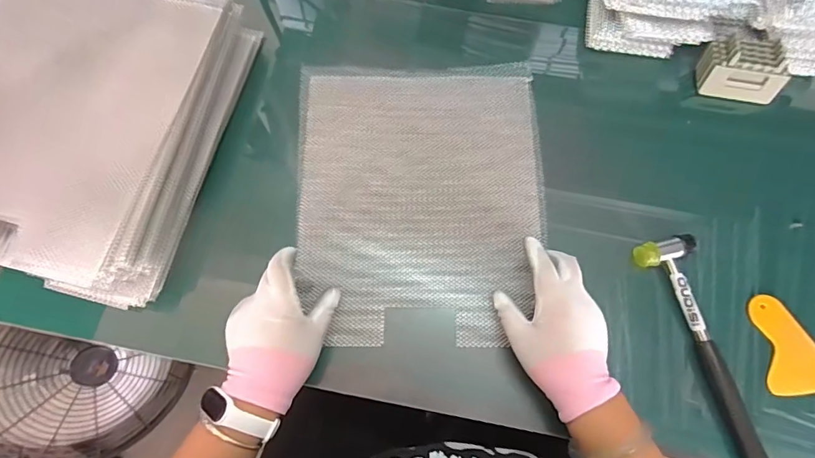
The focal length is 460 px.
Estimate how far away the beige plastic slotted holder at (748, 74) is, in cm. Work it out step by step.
Edge pixels: (694, 76), (791, 76)
True size: about 11.6 cm
Size in pixels = 791 - 694 = 97 px
Depth = focal length * true size / size in pixels = 460 * 11.6 / 97 = 55.0 cm
